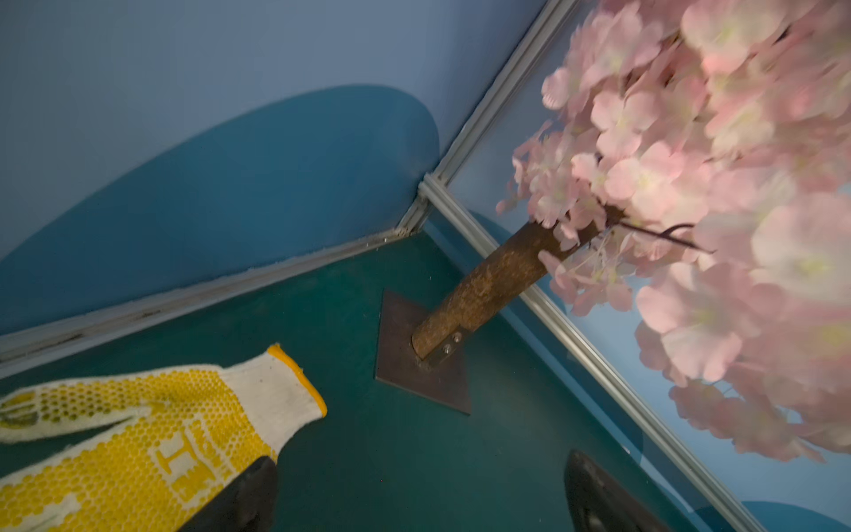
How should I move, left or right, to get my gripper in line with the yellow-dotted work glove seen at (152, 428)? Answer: Left.
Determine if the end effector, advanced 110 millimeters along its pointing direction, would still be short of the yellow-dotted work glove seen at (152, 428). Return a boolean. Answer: False
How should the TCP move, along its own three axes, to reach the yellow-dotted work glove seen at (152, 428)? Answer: Left: 168 millimeters, then down: 68 millimeters, then forward: 67 millimeters.
